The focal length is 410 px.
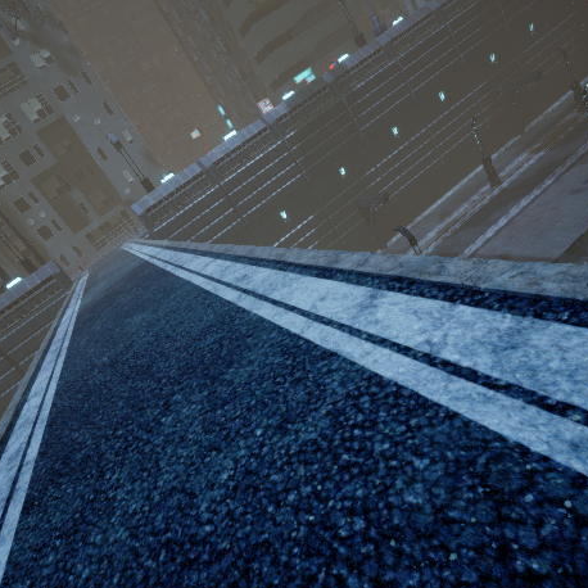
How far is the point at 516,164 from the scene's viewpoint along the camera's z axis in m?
35.2

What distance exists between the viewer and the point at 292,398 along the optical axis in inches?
107

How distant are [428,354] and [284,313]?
174 centimetres

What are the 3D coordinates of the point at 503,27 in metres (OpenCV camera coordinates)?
(18.23, -23.44, 38.38)

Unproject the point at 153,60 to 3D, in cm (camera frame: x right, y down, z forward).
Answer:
(-2160, -3545, 6106)

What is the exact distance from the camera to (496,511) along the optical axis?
1527 millimetres

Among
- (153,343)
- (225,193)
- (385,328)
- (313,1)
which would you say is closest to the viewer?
(385,328)

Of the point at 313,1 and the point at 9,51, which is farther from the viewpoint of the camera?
the point at 313,1

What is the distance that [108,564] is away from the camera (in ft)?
7.50

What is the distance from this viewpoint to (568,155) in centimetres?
3177

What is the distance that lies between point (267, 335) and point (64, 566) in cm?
220

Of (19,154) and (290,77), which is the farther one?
(290,77)

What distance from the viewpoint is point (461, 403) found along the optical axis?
2.00 m

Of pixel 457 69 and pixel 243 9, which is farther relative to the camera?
pixel 243 9

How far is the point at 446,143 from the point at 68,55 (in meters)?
34.5

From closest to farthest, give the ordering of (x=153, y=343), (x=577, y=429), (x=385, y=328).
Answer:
(x=577, y=429)
(x=385, y=328)
(x=153, y=343)

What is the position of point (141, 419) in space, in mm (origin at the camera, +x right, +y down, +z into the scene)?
(-1409, 1152, 3646)

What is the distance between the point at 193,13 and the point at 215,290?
4926 cm

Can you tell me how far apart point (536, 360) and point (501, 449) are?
0.51m

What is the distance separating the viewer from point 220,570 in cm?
188

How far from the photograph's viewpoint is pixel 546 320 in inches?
87.2

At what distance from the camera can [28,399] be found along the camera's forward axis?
6.67 m

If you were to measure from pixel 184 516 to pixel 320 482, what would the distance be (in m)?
0.88
